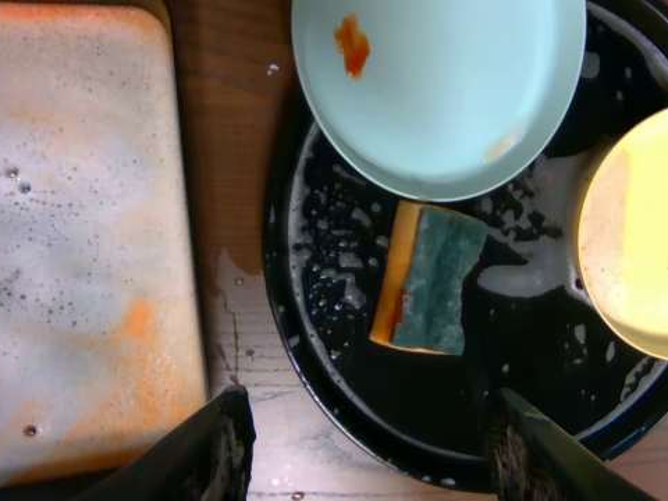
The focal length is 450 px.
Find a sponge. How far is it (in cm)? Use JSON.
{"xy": [439, 237], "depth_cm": 27.6}
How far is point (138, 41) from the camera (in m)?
0.245
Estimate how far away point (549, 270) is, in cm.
32.7
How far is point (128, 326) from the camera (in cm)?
25.9
